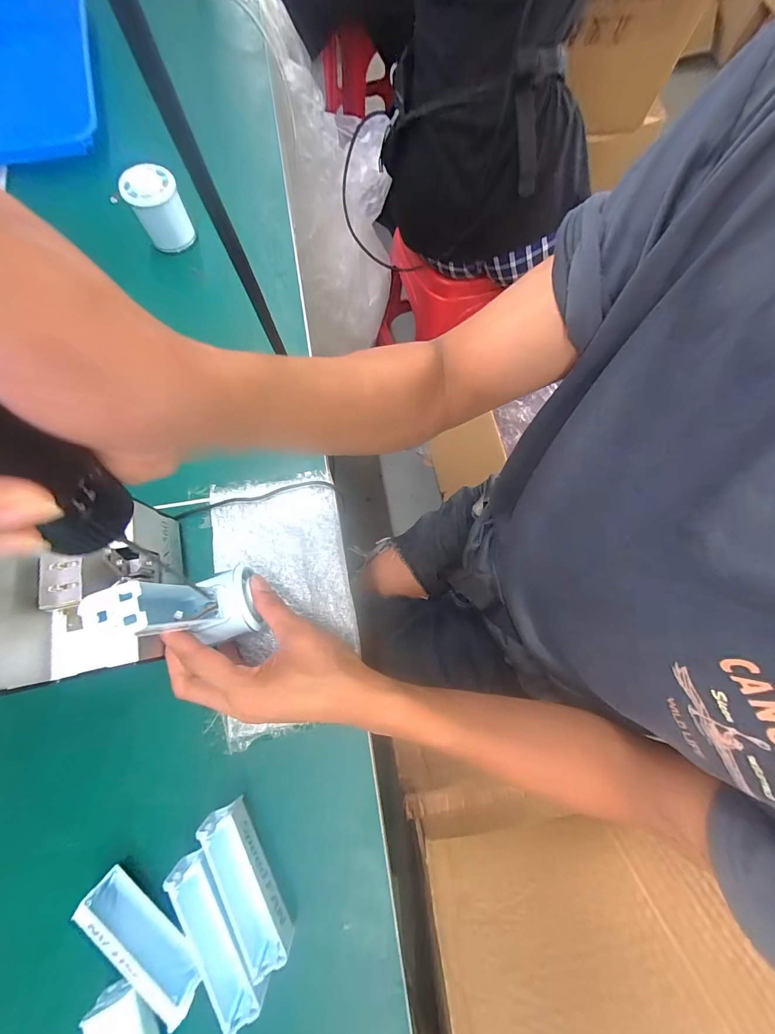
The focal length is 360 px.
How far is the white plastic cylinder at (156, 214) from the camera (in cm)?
41.6
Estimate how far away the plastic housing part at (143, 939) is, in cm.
25.8
